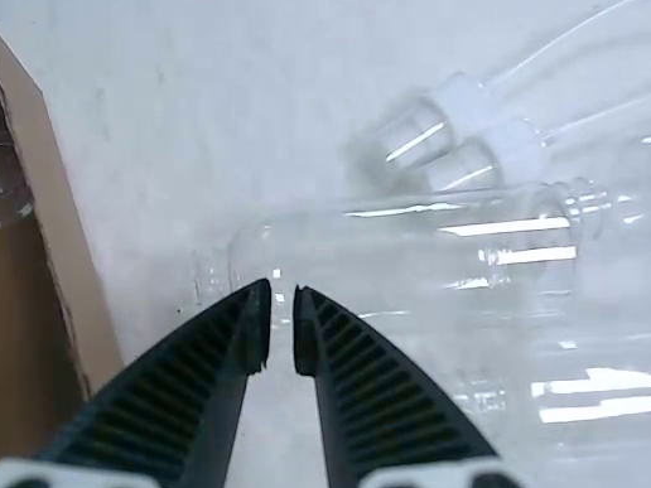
Question: Give me the direct distance from the spot at [554, 265] to the spot at [66, 170].
A) 4.8 inches
B) 7.1 inches
Answer: B

Question: Depth to the spot at [234, 212], please.
A) 14.5 inches
B) 8.2 inches
Answer: B

Question: Could you tell me how far apart the spot at [145, 236] and the spot at [234, 212] really are?
A) 1.3 inches
B) 0.6 inches
C) 2.8 inches
D) 0.3 inches
Answer: A

Question: Which of the spot at [66, 170] and the spot at [347, 337] is the camera farther from?
A) the spot at [66, 170]
B) the spot at [347, 337]
Answer: A

Question: Estimate the camera's range to the spot at [366, 288].
A) 7.8 inches
B) 4.0 inches
Answer: A

Question: For this image, determine the depth of the spot at [145, 236].
A) 8.0 inches
B) 16.4 inches
C) 3.9 inches
Answer: A

Question: Give me the depth of the spot at [452, 218].
A) 3.8 inches
B) 8.1 inches
C) 17.3 inches
Answer: B

